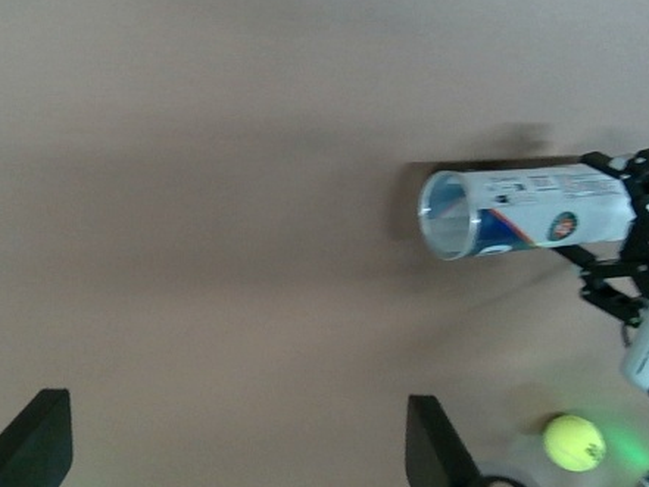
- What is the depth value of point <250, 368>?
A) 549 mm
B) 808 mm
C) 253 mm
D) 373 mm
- A
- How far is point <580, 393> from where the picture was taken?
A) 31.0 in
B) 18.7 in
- A
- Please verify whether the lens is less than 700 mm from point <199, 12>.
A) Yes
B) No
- A
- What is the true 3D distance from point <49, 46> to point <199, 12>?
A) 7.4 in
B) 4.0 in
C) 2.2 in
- B
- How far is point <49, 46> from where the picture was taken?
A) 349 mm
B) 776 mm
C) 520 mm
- A
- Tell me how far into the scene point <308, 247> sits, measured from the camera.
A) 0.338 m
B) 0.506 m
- B
